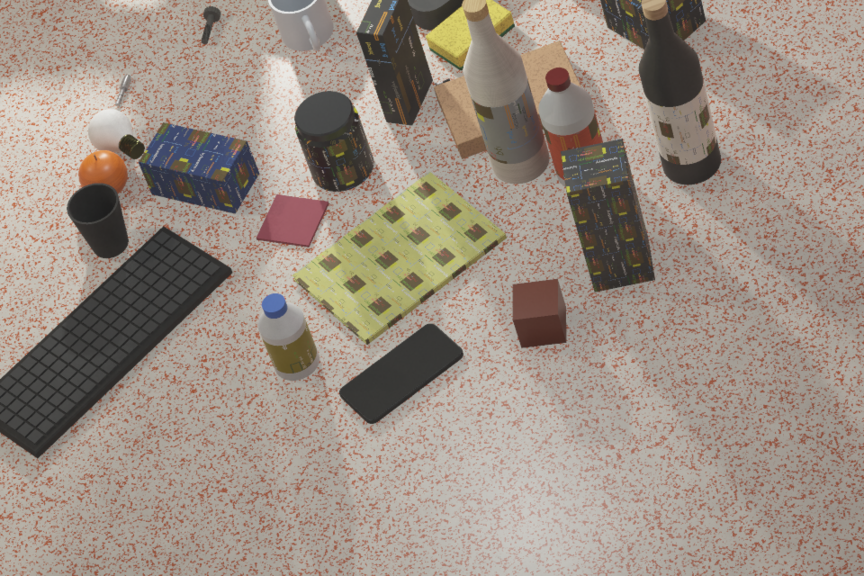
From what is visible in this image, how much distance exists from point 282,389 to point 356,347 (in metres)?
0.108

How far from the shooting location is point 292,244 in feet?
14.597

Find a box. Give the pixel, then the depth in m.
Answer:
(395, 59), 4.454 m

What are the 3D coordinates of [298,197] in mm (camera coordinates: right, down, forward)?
(-175, -119, 4495)

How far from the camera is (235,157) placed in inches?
176.25

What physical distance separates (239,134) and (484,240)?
0.421 meters

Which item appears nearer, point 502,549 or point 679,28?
point 502,549

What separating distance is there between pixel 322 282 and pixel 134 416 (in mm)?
297

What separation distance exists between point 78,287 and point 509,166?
1.932ft

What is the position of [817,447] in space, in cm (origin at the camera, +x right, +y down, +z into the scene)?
(45.8, 19.0, 406.9)

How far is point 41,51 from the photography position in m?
4.779

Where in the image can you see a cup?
(99,219)

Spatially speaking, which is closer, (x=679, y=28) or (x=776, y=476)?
(x=776, y=476)

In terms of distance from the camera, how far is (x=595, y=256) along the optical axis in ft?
13.905

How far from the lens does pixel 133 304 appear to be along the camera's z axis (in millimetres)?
4422

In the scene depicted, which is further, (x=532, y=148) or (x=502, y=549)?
(x=532, y=148)

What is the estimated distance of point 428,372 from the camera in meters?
4.258

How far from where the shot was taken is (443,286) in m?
4.351

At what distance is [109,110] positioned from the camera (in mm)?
4600
